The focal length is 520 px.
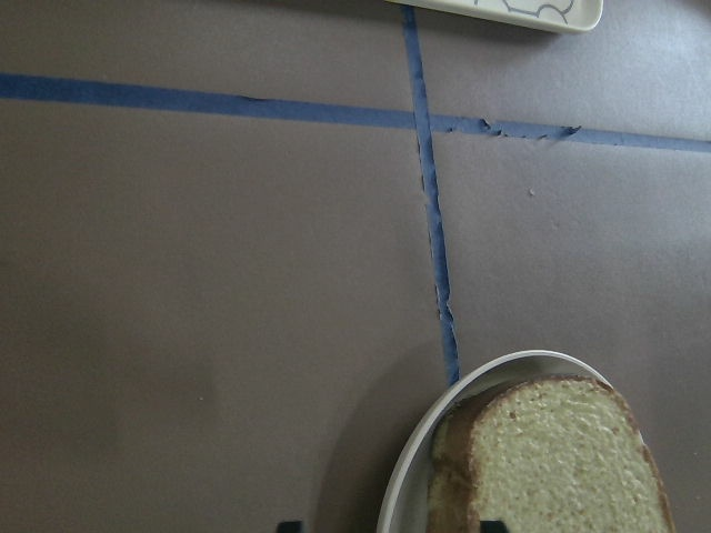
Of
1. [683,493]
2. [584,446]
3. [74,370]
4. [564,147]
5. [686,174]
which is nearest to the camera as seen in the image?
[74,370]

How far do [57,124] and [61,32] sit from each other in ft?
0.124

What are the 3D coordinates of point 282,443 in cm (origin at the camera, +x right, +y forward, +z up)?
(-3.2, 22.9, -7.7)

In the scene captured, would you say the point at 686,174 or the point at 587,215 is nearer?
the point at 587,215

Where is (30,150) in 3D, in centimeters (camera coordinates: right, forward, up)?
(-12.2, 19.2, 4.5)

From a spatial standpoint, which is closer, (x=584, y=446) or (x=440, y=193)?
(x=584, y=446)

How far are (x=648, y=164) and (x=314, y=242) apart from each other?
0.949 feet

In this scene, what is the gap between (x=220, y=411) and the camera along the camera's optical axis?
8.55 inches

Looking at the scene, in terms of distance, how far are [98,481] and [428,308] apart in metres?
0.169

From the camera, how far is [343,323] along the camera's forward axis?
0.250 metres

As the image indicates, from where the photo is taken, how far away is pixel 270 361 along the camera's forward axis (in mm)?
230

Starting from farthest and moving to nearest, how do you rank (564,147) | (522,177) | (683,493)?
(683,493) > (564,147) > (522,177)

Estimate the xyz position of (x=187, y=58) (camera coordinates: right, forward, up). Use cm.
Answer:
(-7.4, 22.5, 9.2)

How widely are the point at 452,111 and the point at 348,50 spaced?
0.071 metres

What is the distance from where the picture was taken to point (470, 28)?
313 millimetres

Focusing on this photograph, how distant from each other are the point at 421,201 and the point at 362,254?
0.160 ft

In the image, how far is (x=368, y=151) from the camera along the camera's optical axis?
0.267m

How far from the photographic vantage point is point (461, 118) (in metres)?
0.301

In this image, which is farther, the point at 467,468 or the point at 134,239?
the point at 467,468

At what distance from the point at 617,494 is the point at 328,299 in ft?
0.557

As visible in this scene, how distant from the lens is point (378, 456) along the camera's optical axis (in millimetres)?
252

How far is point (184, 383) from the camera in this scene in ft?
0.693

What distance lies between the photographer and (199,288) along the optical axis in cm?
21.8
